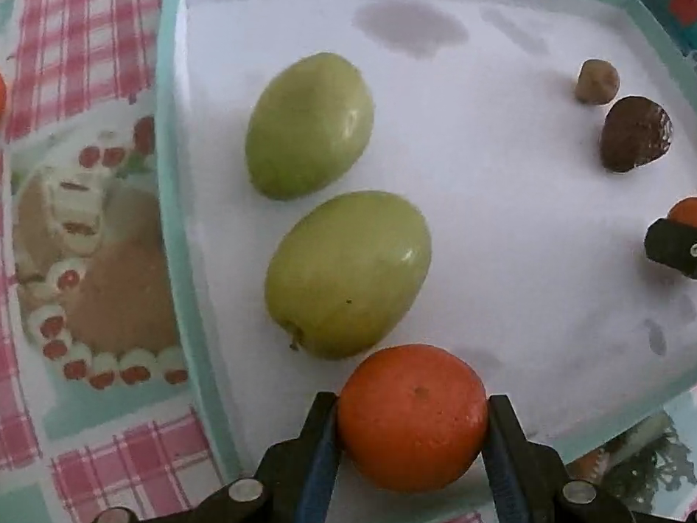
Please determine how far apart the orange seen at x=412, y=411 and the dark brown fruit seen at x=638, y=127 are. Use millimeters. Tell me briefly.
Straight line: 169 millimetres.
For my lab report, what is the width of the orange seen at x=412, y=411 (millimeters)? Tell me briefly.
36 millimetres
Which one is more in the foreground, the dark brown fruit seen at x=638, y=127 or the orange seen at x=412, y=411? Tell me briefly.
The orange.
